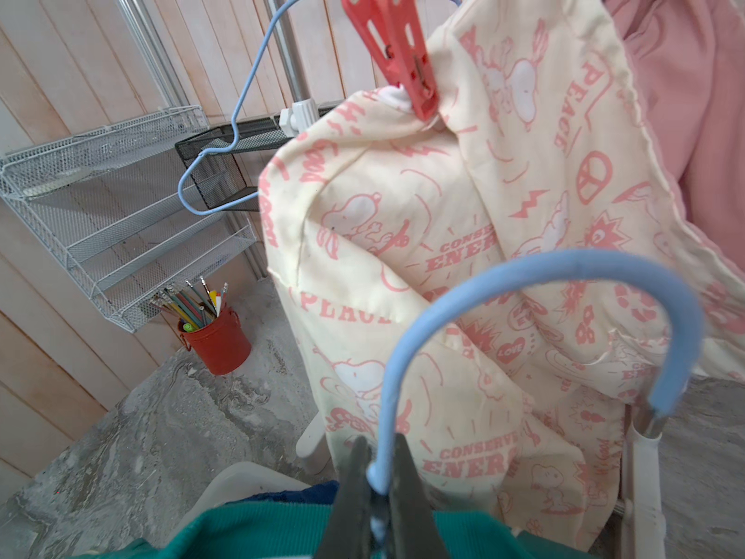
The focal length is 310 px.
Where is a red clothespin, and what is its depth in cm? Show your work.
Pixel: (386, 20)
Edges: (378, 64), (423, 37)
Span in pixels = sqrt((423 - 378)^2 + (64 - 37)^2) = 52 px
Actual span ≈ 2.0 cm
Distance = focal length * actual span / span in pixels = 310 * 2.0 / 52 = 11.9 cm
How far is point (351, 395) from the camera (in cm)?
17.0
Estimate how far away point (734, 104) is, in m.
0.188
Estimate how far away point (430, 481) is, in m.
0.169
